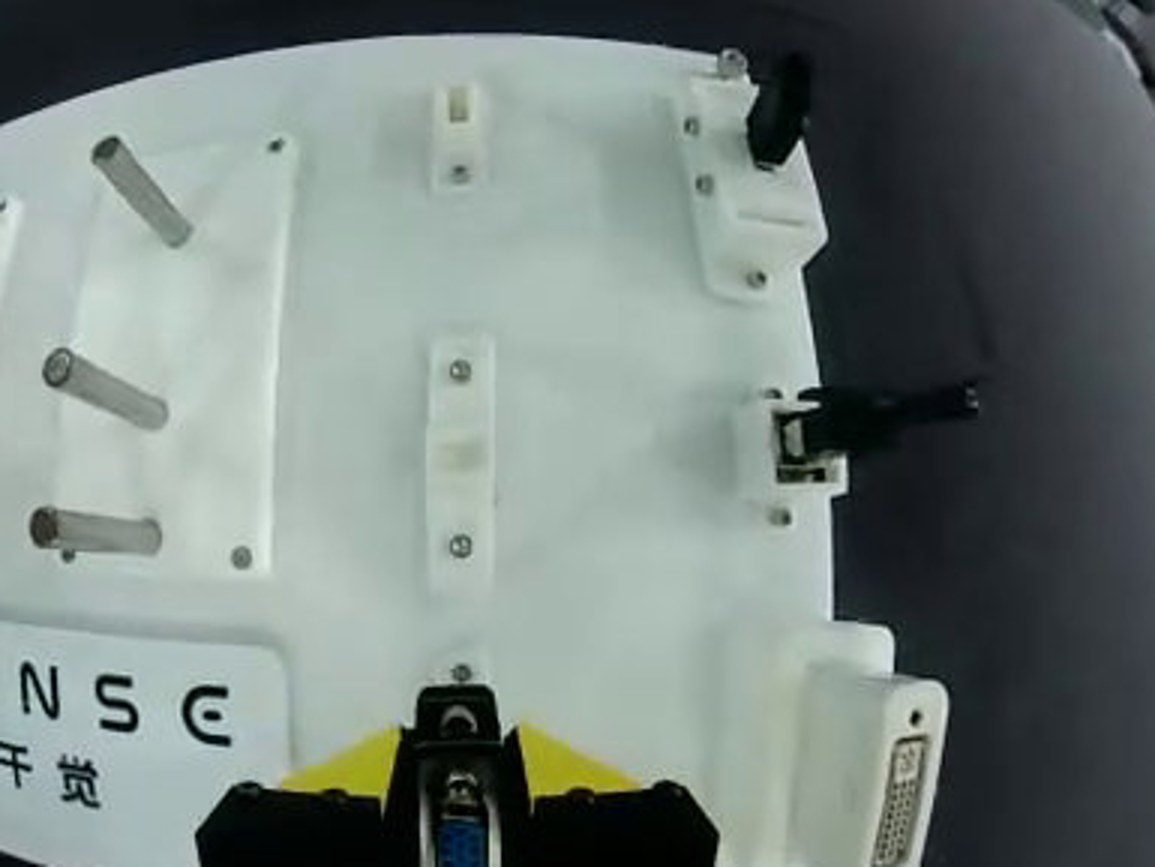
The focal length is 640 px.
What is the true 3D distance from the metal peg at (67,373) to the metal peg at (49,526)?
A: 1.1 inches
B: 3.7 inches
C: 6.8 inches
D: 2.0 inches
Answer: A
